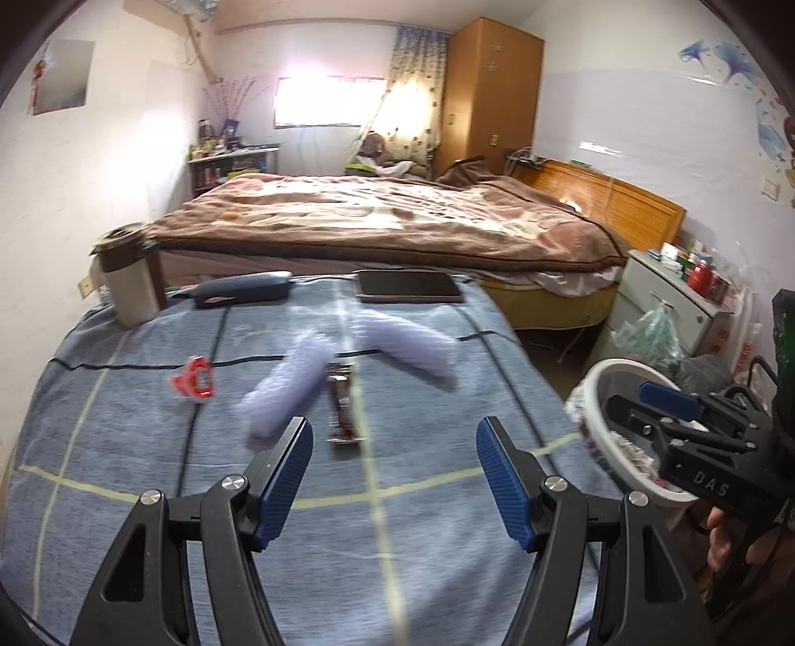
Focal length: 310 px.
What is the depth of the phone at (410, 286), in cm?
47.1
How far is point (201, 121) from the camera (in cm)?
167.9
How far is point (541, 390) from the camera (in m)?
0.29
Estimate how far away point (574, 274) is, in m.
0.86
